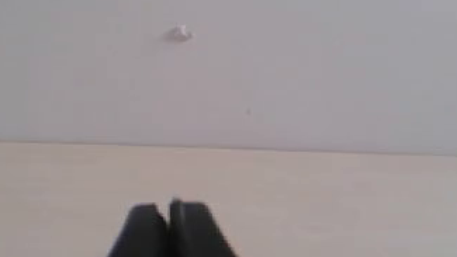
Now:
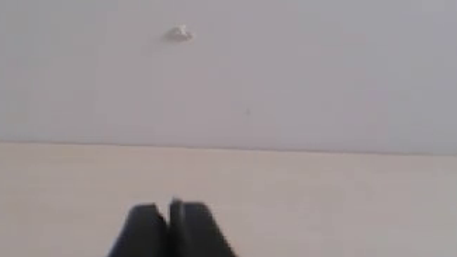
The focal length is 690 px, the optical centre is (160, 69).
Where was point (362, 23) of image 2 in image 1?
[362, 23]
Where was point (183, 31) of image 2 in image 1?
[183, 31]
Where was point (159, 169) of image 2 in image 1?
[159, 169]
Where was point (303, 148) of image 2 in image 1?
[303, 148]
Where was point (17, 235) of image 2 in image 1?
[16, 234]
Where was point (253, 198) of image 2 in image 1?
[253, 198]
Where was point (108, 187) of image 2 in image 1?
[108, 187]
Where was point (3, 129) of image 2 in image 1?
[3, 129]
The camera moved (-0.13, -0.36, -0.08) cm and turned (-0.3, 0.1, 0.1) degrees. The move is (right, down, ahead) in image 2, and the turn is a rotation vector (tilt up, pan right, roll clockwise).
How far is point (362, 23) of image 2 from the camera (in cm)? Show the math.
Same point in image 1: (362, 23)
Lens distortion: small
Corrected for the turn = (362, 23) rotated by (0.3, -0.1, -0.1) degrees = (361, 19)
Disparity in y = 19 - 23 = -4 px, too small to triangulate
Depth ≈ 68.9 cm
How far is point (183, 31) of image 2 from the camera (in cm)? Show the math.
Same point in image 1: (183, 31)
Lens distortion: small
Corrected for the turn = (183, 31) rotated by (0.3, -0.1, -0.1) degrees = (182, 27)
Disparity in y = 27 - 31 = -4 px, too small to triangulate
Depth ≈ 67.0 cm
